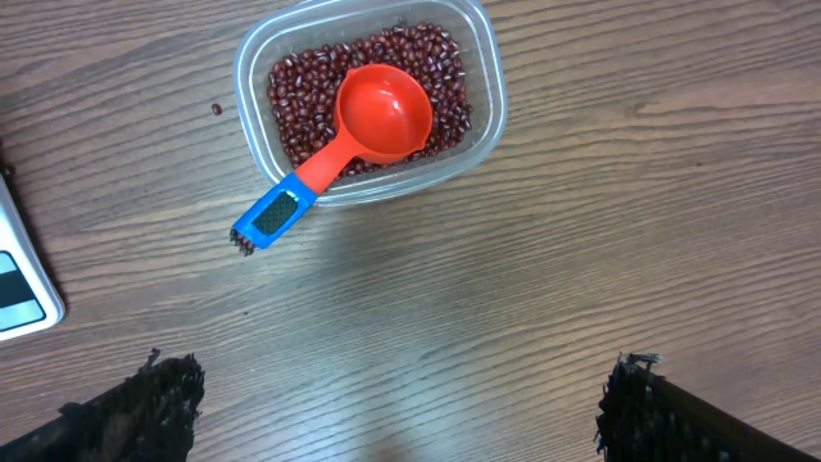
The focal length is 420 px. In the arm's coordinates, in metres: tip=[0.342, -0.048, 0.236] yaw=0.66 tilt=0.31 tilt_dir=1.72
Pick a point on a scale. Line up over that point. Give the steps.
Scale: at (32, 309)
Where the gripper would land: (362, 224)
Error right in the image ≈ -0.237 m
Error up in the image ≈ -0.056 m
Image right, in the arm's axes = (cos(yaw), sin(yaw)) = (cos(0.66), sin(0.66)) = (0.790, 0.613)
Image up, in the arm's axes = (-sin(yaw), cos(yaw)) = (-0.613, 0.790)
Move = error right · image right + error up · image up = -0.237 · (0.790, 0.613) + (-0.056) · (-0.613, 0.790) = (-0.153, -0.190) m
Target = tip + move = (0.342, -0.048) + (-0.153, -0.190) = (0.189, -0.238) m
Length of the move = √((-0.153)² + (-0.190)²) = 0.244 m
Already lined up (within 0.02 m)? 0.244 ≥ 0.02, so no
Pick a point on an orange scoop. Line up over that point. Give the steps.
Orange scoop: at (382, 113)
Where the gripper would land: (362, 224)
Error right in the image ≈ 0.013 m
Error up in the image ≈ 0.080 m
Image right, in the arm's axes = (cos(yaw), sin(yaw)) = (cos(0.66), sin(0.66)) = (0.790, 0.613)
Image up, in the arm's axes = (-sin(yaw), cos(yaw)) = (-0.613, 0.790)
Move = error right · image right + error up · image up = 0.013 · (0.790, 0.613) + 0.080 · (-0.613, 0.790) = (-0.039, 0.071) m
Target = tip + move = (0.342, -0.048) + (-0.039, 0.071) = (0.303, 0.023) m
Length of the move = √((-0.039)² + 0.071²) = 0.081 m
Already lined up (within 0.02 m)? 0.081 ≥ 0.02, so no
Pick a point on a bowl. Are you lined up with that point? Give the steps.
Bowl: at (317, 23)
Where the gripper would land: (362, 224)
Error right in the image ≈ -0.027 m
Error up in the image ≈ 0.130 m
Image right, in the arm's axes = (cos(yaw), sin(yaw)) = (cos(0.66), sin(0.66)) = (0.790, 0.613)
Image up, in the arm's axes = (-sin(yaw), cos(yaw)) = (-0.613, 0.790)
Move = error right · image right + error up · image up = -0.027 · (0.790, 0.613) + 0.130 · (-0.613, 0.790) = (-0.101, 0.086) m
Target = tip + move = (0.342, -0.048) + (-0.101, 0.086) = (0.241, 0.038) m
Length of the move = √((-0.101)² + 0.086²) = 0.133 m
Lined up (within 0.02 m)? 0.133 ≥ 0.02, so no
